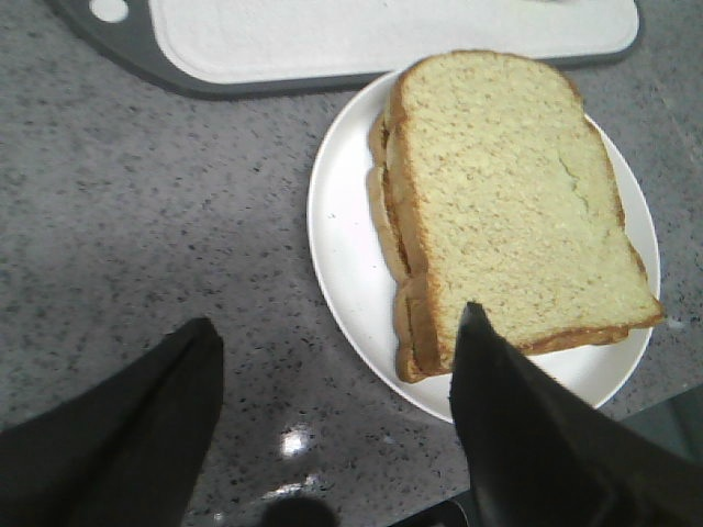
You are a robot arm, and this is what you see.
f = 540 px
**In this photo, would you say the cutting board seen at (203, 48) is down or up from the plate seen at (357, 284)?**
up

**In the frame, which way do you look from the cutting board seen at (203, 48) to find the bread: down or up?**
down

**The cutting board seen at (203, 48): which way does the bread have to move to get there, right or left?**
left

**Is the bread less than 0.27m wide from edge to edge?**
yes

**The bread is where the plate seen at (357, 284) has to end up. Which way does it move, left or right?**
right

